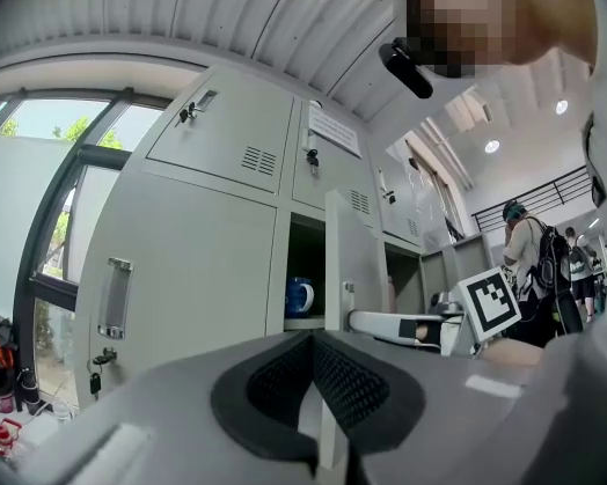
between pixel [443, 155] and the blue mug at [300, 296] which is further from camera pixel [443, 155]
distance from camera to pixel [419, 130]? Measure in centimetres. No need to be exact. 343
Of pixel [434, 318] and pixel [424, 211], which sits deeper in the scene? pixel [424, 211]
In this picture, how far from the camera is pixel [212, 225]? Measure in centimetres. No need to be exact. 27
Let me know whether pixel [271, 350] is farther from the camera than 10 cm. no
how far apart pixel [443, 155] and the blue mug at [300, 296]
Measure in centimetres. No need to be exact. 618
